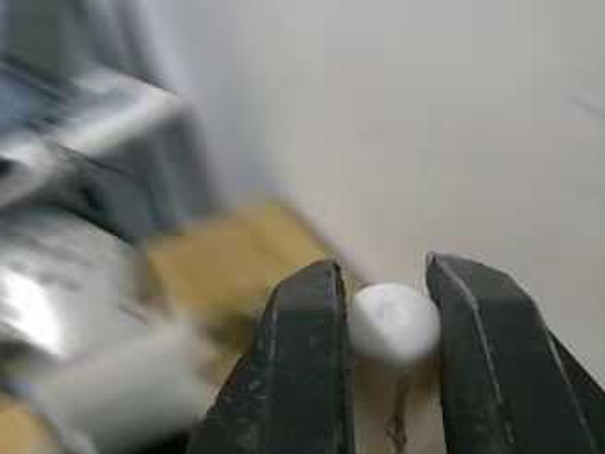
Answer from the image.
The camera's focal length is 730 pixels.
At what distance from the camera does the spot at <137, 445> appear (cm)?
Estimated at 22.0cm.
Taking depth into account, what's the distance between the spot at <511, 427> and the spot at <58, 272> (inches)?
About 9.3in, straight-line.
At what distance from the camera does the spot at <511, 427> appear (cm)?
I'd estimate 6.6cm.
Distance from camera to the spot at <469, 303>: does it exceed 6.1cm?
yep
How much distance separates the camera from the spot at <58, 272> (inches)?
It's about 10.8in away.
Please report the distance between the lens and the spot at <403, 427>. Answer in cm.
About 9.3cm.
